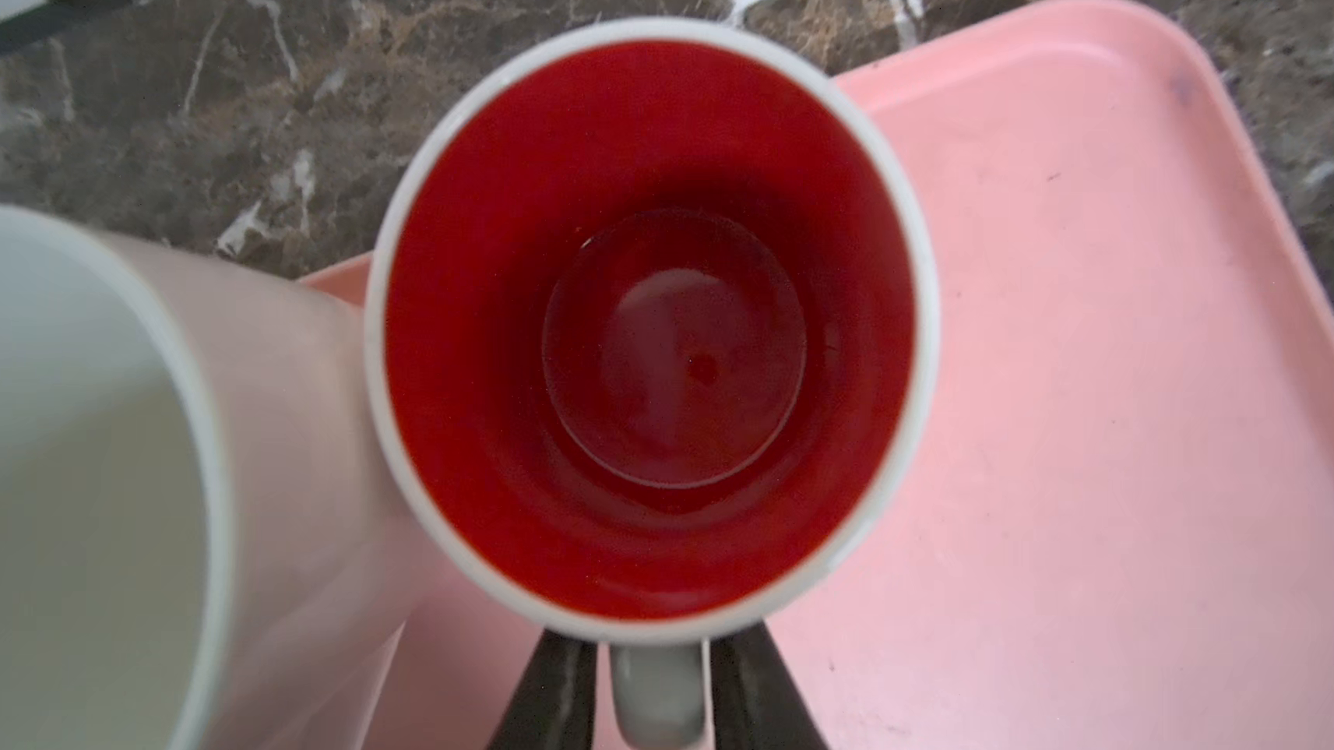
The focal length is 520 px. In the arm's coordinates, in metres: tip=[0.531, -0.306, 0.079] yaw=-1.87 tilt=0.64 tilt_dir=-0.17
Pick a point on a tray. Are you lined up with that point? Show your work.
Tray: pixel (1085, 410)
Where the gripper would land if lowered straight down: (672, 531)
Error right in the picture ≈ 0.113 m
Error up in the picture ≈ 0.032 m
Picture right, in the arm's axes = (cos(yaw), sin(yaw)) = (cos(-1.87), sin(-1.87)) = (-0.295, -0.956)
Picture up, in the arm's axes = (-sin(yaw), cos(yaw)) = (0.956, -0.295)
Move = error right × picture right + error up × picture up = 0.113 × (-0.295, -0.956) + 0.032 × (0.956, -0.295) = (-0.003, -0.117) m
Target = tip + move = (0.531, -0.306) + (-0.003, -0.117) = (0.528, -0.423) m
Distance to move = √((-0.003)² + (-0.117)²) = 0.117 m
Lined up (within 0.02 m)? 0.117 ≥ 0.02, so no
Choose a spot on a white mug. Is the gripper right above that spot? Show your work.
White mug: pixel (652, 320)
Where the gripper would land if lowered straight down: (672, 531)
Error right in the picture ≈ -0.004 m
Error up in the picture ≈ 0.055 m
Picture right, in the arm's axes = (cos(yaw), sin(yaw)) = (cos(-1.87), sin(-1.87)) = (-0.295, -0.956)
Picture up, in the arm's axes = (-sin(yaw), cos(yaw)) = (0.956, -0.295)
Move = error right × picture right + error up × picture up = -0.004 × (-0.295, -0.956) + 0.055 × (0.956, -0.295) = (0.054, -0.012) m
Target = tip + move = (0.531, -0.306) + (0.054, -0.012) = (0.585, -0.318) m
Distance to move = √(0.054² + (-0.012)²) = 0.055 m
Lined up (within 0.02 m)? 0.055 ≥ 0.02, so no
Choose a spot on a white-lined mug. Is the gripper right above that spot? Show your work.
White-lined mug: pixel (34, 491)
Where the gripper would land if lowered straight down: (672, 531)
Error right in the picture ≈ -0.101 m
Error up in the picture ≈ 0.021 m
Picture right, in the arm's axes = (cos(yaw), sin(yaw)) = (cos(-1.87), sin(-1.87)) = (-0.295, -0.956)
Picture up, in the arm's axes = (-sin(yaw), cos(yaw)) = (0.956, -0.295)
Move = error right × picture right + error up × picture up = -0.101 × (-0.295, -0.956) + 0.021 × (0.956, -0.295) = (0.050, 0.090) m
Target = tip + move = (0.531, -0.306) + (0.050, 0.090) = (0.581, -0.216) m
Distance to move = √(0.050² + 0.090²) = 0.103 m
Lined up (within 0.02 m)? 0.103 ≥ 0.02, so no
